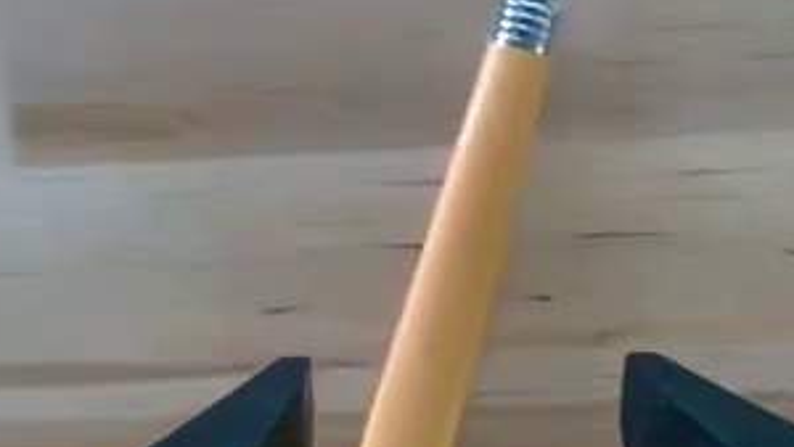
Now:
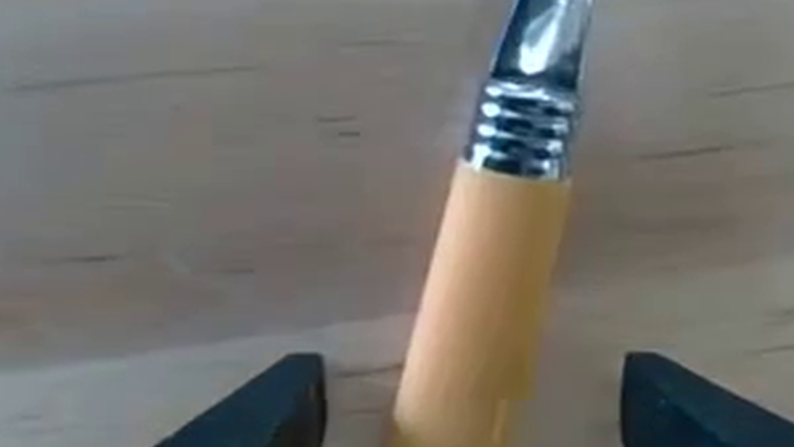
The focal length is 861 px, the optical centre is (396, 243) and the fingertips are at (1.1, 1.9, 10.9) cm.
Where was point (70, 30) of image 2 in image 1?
out of view
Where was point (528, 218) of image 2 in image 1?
[526, 77]
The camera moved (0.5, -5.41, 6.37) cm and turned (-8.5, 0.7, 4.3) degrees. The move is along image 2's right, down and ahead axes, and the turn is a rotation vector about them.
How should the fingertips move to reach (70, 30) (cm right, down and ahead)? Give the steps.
Same point in image 1: out of view, so can't triangulate
Depth: about 9.1 cm
Right of the camera = (x - centre x) * depth / focal length = (70 - 396) * 9.1 / 861 = -3.4 cm
Down from the camera = (y - centre y) * depth / focal length = (30 - 243) * 9.1 / 861 = -2.3 cm
Offset = (right, down, depth) - fingertips = (-3.4, -2.3, 9.1) - (1.1, 1.9, 10.9) = (-4.5, -4.2, -1.8) cm
Would the fingertips close on that exact spot? no
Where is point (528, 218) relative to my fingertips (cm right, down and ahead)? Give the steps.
Same point in image 1: (526, 77)
Lens distortion: small
Without the rotation = (526, 77) rotated by (8.5, -0.7, -4.3) degrees = (502, -69)
Parallax in y = -69 - 218 = -287 px
Pixels from centre = -69 - 243 = -312 px
Depth = (focal length * move down - pixels from centre * move ahead) / parallax = (861 * (-5.41) - (-312) * 6.37) / (-287) = (-4658.01 - (-1987.44)) / (-287) = -2670.57 / (-287) = 9.3 cm
Right of the camera = (x - centre x) * depth / focal length = (528 - 396) * 9.3 / 861 = 1.4 cm
Down from the camera = (y - centre y) * depth / focal length = (218 - 243) * 9.3 / 861 = -0.3 cm
Offset = (right, down, depth) - fingertips = (1.4, -0.3, 9.3) - (1.1, 1.9, 10.9) = (0.3, -2.2, -1.6) cm
Would the fingertips close on that exact spot? no
